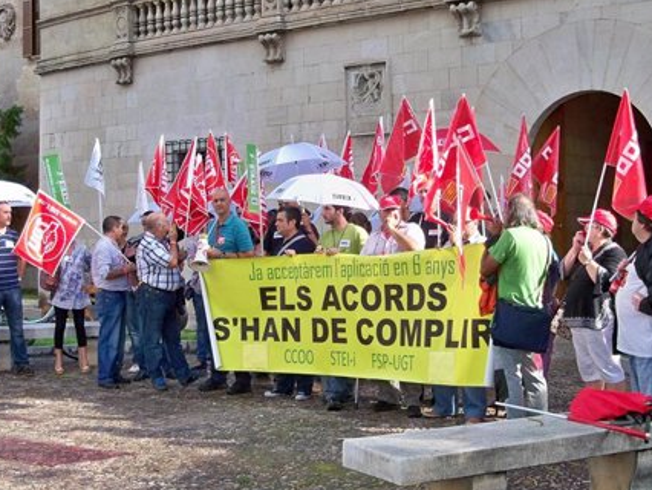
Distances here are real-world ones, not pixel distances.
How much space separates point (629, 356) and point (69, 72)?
1842cm

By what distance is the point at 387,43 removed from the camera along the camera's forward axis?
19.1 meters

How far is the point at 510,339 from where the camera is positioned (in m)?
7.99

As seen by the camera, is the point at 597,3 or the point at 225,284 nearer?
the point at 225,284

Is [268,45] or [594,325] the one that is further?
[268,45]

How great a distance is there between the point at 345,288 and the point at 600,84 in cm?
805

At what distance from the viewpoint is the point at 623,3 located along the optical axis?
55.1ft

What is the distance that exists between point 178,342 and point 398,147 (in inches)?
143

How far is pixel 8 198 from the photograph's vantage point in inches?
597

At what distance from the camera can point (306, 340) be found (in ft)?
36.0

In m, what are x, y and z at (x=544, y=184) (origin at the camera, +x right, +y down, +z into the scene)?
(2.44, -0.68, 12.76)

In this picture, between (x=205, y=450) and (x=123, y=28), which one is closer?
(x=205, y=450)

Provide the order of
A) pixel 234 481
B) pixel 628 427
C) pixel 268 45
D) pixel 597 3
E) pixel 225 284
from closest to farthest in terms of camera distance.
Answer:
pixel 628 427
pixel 234 481
pixel 225 284
pixel 597 3
pixel 268 45

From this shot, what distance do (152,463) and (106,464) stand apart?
34 cm

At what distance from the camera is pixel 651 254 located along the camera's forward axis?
25.3ft

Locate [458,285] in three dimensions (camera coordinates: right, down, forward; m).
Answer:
(1.13, 0.35, 9.63)

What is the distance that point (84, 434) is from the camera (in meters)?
9.53

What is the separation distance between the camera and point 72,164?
946 inches

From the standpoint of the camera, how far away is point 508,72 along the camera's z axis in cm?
1787

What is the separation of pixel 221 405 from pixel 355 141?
29.8ft

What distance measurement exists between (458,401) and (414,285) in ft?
3.90

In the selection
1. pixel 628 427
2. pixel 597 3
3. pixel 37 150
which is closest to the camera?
pixel 628 427

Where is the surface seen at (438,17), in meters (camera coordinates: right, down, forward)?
(1.82, -3.69, 18.49)
